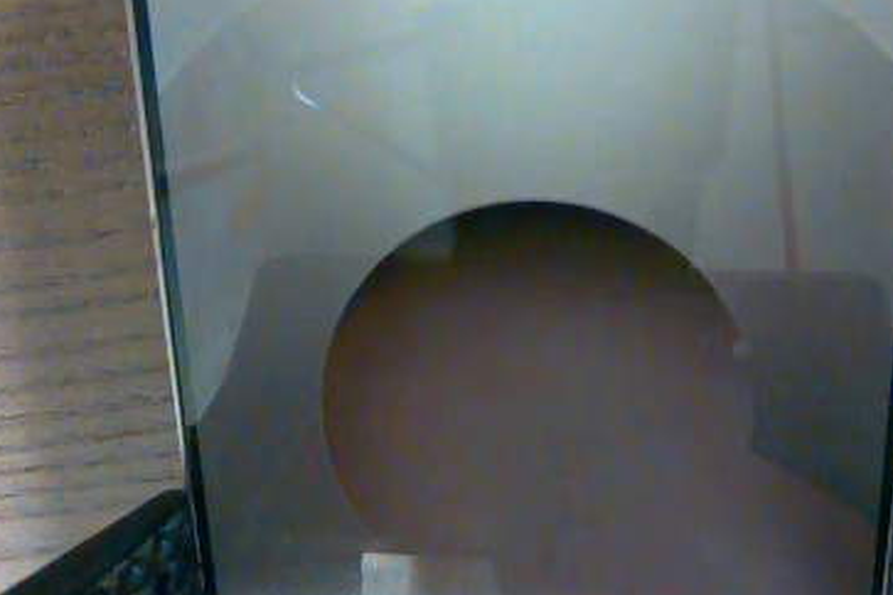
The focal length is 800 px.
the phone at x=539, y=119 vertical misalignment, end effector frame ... Up: 49mm.
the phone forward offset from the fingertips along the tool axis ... 8mm.
